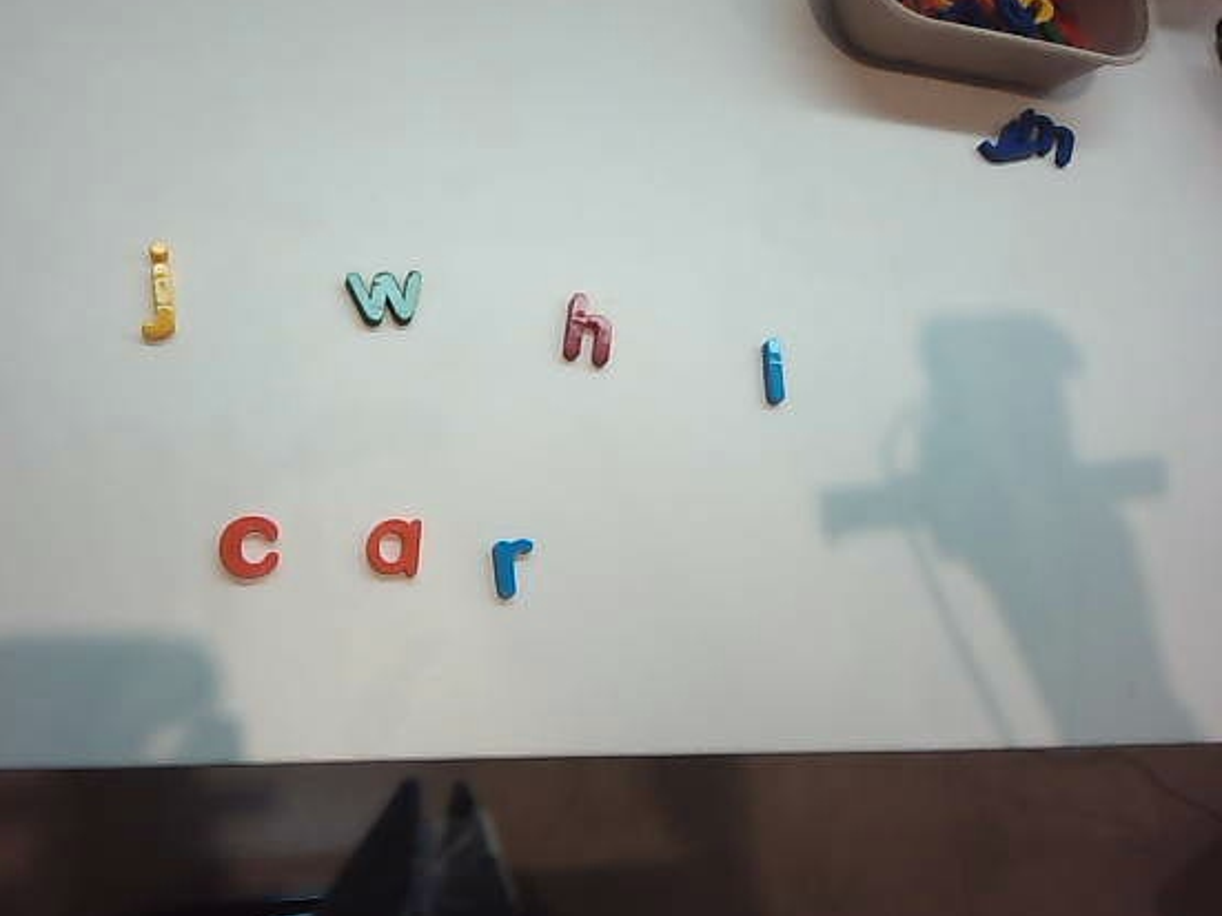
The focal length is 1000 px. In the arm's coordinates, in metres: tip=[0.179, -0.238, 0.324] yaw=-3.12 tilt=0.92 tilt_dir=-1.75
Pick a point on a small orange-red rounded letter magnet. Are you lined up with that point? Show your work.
Small orange-red rounded letter magnet: pixel (395, 526)
Going straight down, the gripper lands at: (253, 821)
Offset right in the image ≈ 0.030 m
Offset up in the image ≈ 0.113 m
Image right, in the arm's axes = (cos(yaw), sin(yaw)) = (cos(-3.12), sin(-3.12)) = (-1.000, -0.022)
Image up, in the arm's axes = (-sin(yaw), cos(yaw)) = (0.022, -1.000)
Move = offset right × image right + offset up × image up = 0.030 × (-1.000, -0.022) + 0.113 × (0.022, -1.000) = (-0.028, -0.114) m
New position = tip + move = (0.179, -0.238) + (-0.028, -0.114) = (0.151, -0.352) m
Distance to move = √((-0.028)² + (-0.114)²) = 0.117 m
Lined up (within 0.02 m)? 0.117 ≥ 0.02, so no
